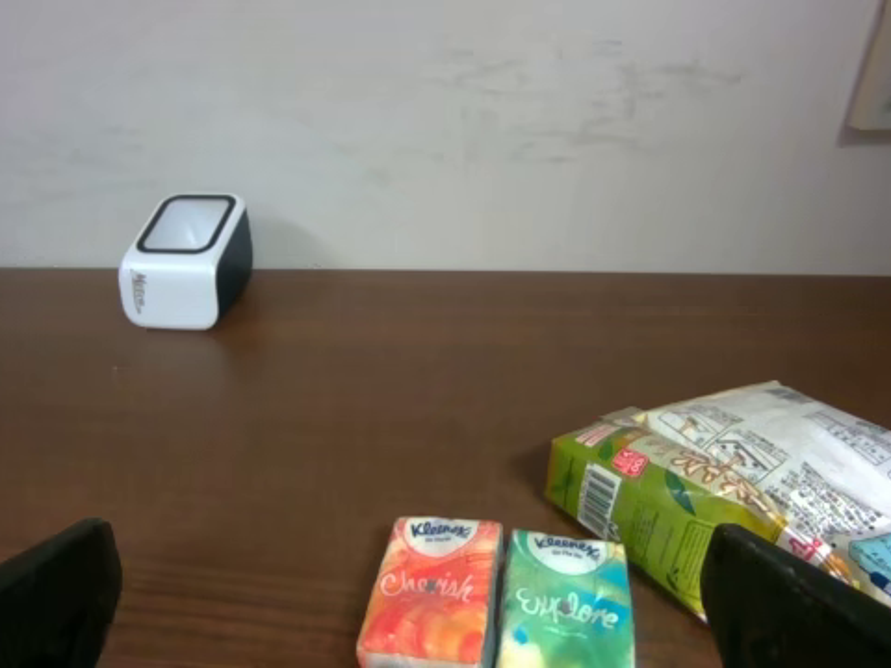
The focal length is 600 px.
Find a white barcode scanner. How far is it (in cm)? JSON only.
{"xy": [184, 269], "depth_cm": 50.6}
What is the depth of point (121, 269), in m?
0.52
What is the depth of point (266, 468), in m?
0.37
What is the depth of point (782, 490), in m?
0.27
